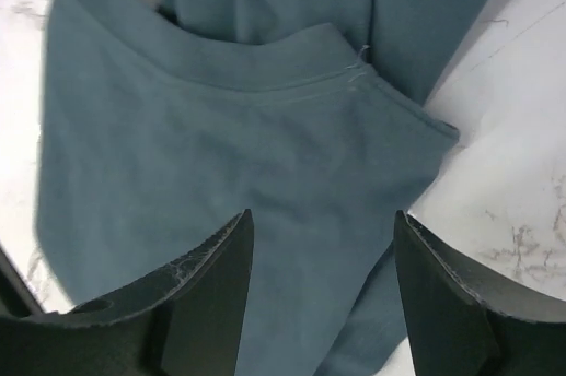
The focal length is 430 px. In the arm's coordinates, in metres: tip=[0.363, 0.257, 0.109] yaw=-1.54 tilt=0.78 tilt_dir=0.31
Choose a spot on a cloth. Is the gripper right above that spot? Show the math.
Cloth: pixel (174, 129)
Going straight down, the gripper lands at: (357, 193)
Error right in the picture ≈ -0.095 m
Error up in the picture ≈ 0.031 m
Picture right, in the arm's axes = (cos(yaw), sin(yaw)) = (cos(-1.54), sin(-1.54)) = (0.031, -1.000)
Picture up, in the arm's axes = (-sin(yaw), cos(yaw)) = (1.000, 0.031)
Move = error right * picture right + error up * picture up = -0.095 * (0.031, -1.000) + 0.031 * (1.000, 0.031) = (0.028, 0.096) m
Goal = tip + move = (0.363, 0.257) + (0.028, 0.096) = (0.391, 0.353) m
Length of the move = sqrt(0.028^2 + 0.096^2) = 0.100 m
Lined up (within 0.02 m)? 0.100 >= 0.02, so no
